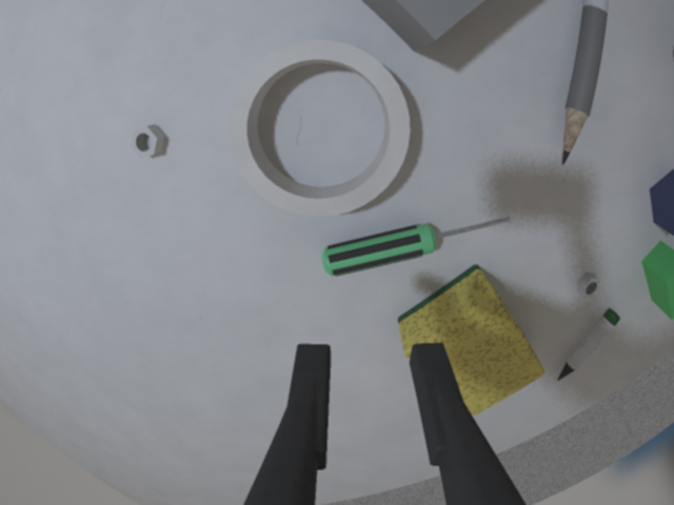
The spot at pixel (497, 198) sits 20.5 cm from the camera.
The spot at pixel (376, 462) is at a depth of 36.4 cm.
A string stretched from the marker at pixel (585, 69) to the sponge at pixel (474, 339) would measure 19.4 cm.
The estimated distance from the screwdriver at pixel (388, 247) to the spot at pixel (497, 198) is 8.4 cm.
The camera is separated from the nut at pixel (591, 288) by 23.2 cm.
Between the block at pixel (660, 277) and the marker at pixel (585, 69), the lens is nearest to the marker.
